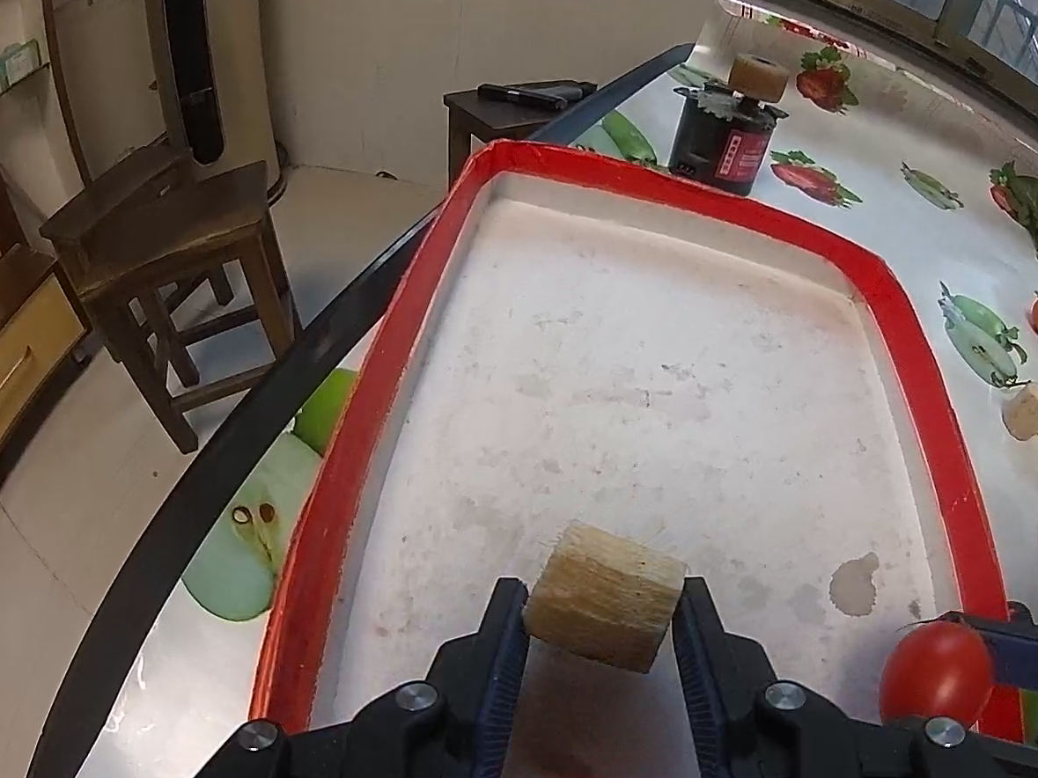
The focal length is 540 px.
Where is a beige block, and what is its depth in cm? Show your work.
Pixel: (604, 598)
Opposite edges: (542, 573), (669, 622)
Apparent size = sqrt((669 - 542)^2 + (622 - 573)^2) = 136 px
Real size: about 2.8 cm
Depth = focal length * real size / apparent size = 540 * 2.8 / 136 = 11.1 cm
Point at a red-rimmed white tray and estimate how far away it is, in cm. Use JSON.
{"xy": [672, 363], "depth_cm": 19.8}
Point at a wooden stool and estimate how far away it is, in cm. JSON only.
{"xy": [208, 224], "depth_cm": 66.2}
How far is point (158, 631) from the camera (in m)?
0.106
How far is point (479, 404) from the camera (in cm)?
17.1
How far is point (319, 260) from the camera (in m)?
1.345
